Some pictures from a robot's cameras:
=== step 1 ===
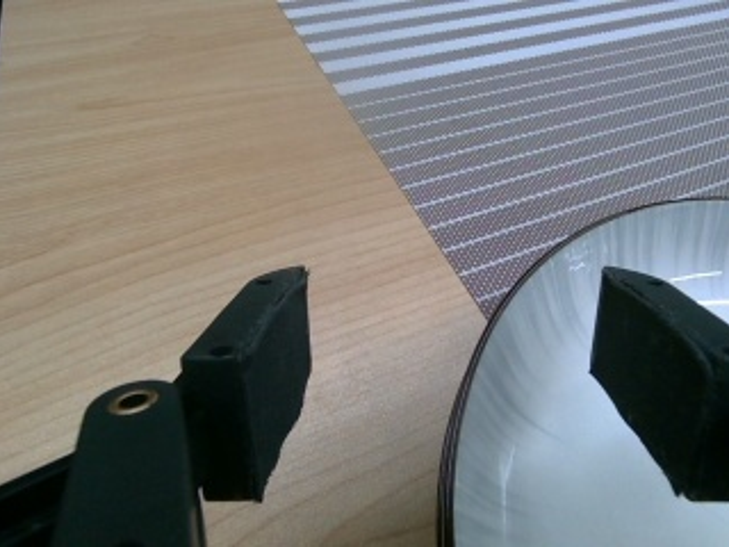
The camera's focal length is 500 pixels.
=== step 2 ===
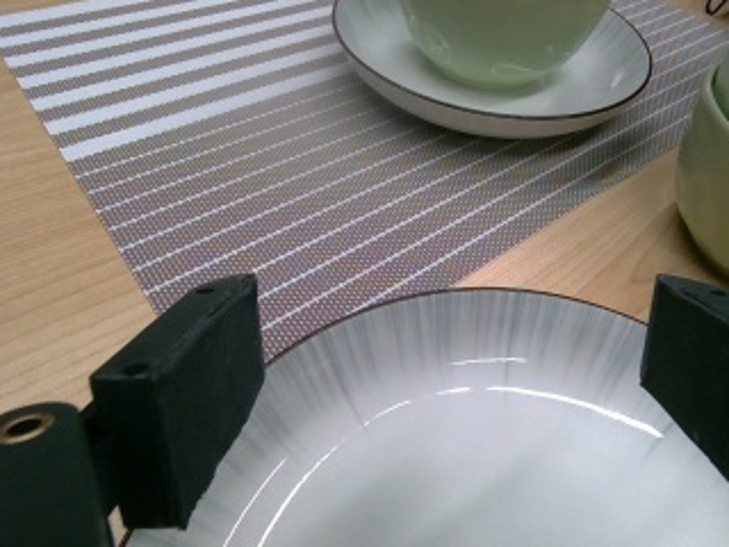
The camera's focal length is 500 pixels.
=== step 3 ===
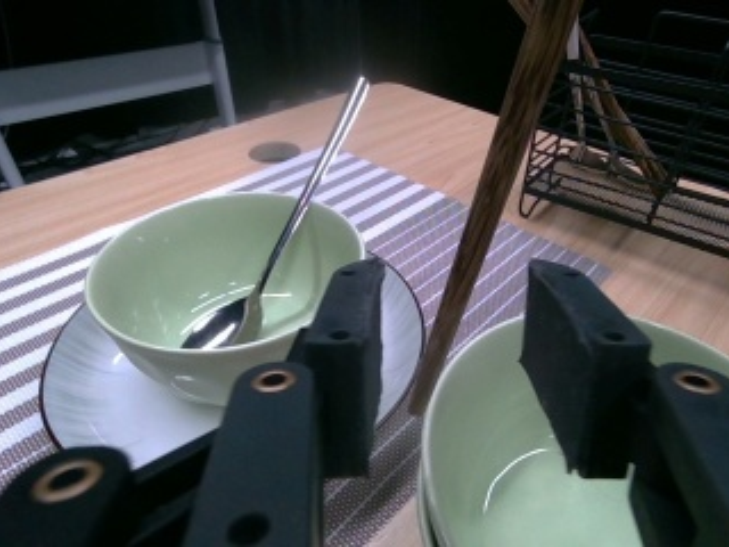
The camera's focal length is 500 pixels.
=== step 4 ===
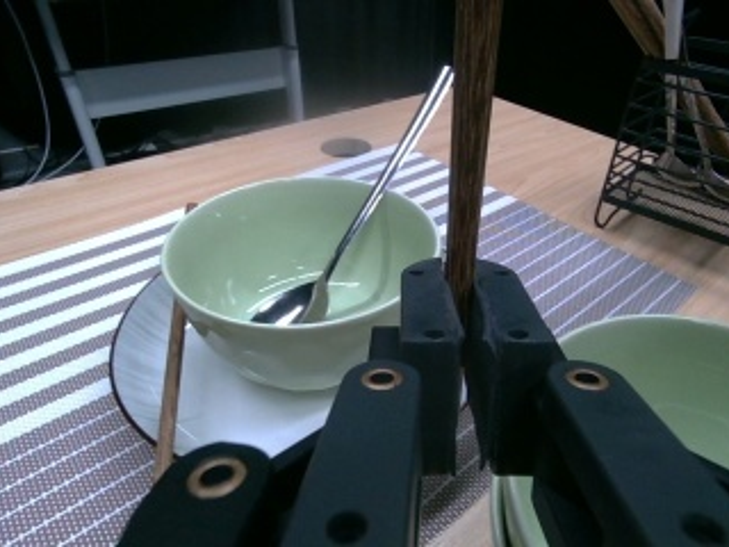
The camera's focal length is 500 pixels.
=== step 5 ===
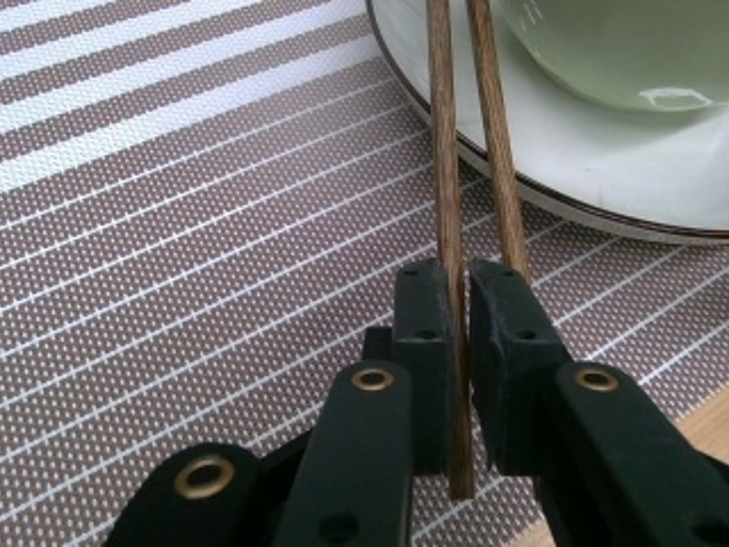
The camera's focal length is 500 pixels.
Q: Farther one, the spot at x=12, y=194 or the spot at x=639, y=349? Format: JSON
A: {"estimate": "spot at x=12, y=194"}
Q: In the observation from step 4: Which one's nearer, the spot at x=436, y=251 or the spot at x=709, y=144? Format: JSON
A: {"estimate": "spot at x=436, y=251"}
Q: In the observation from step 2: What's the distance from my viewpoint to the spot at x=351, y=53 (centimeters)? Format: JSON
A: {"estimate_cm": 24.4}
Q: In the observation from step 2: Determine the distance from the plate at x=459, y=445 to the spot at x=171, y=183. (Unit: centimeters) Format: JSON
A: {"estimate_cm": 16.5}
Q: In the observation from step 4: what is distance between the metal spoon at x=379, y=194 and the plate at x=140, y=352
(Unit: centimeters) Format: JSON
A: {"estimate_cm": 13.9}
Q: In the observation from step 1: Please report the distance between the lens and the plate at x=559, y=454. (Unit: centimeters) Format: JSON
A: {"estimate_cm": 12.1}
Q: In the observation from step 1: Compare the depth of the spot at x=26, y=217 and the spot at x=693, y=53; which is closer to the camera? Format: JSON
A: {"estimate": "spot at x=26, y=217"}
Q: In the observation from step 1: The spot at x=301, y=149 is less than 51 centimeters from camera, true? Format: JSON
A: {"estimate": true}
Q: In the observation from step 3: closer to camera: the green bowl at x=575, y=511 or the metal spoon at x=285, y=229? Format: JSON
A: {"estimate": "green bowl"}
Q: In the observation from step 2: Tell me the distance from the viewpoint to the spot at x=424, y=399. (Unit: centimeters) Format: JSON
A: {"estimate_cm": 15.3}
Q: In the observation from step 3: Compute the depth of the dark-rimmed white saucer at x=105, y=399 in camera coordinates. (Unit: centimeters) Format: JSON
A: {"estimate_cm": 24.5}
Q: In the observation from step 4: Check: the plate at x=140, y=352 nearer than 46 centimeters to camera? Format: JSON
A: {"estimate": true}
